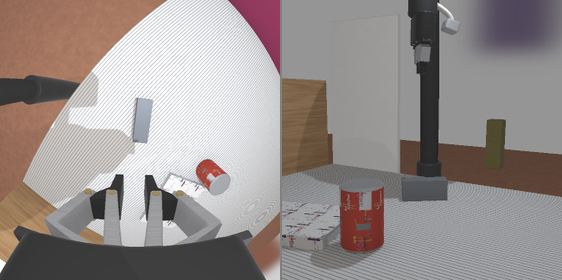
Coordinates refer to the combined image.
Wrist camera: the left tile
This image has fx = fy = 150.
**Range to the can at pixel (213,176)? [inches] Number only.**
14.7

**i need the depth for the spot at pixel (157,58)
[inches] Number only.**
14.3

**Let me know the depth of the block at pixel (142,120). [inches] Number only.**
14.2

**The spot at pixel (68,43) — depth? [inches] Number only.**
32.5

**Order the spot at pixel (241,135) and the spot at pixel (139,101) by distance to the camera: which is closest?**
spot at pixel (139,101)

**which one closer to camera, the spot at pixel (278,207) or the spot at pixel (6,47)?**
spot at pixel (278,207)

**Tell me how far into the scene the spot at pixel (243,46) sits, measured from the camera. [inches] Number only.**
14.0

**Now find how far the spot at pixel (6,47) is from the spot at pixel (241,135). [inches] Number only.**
68.0

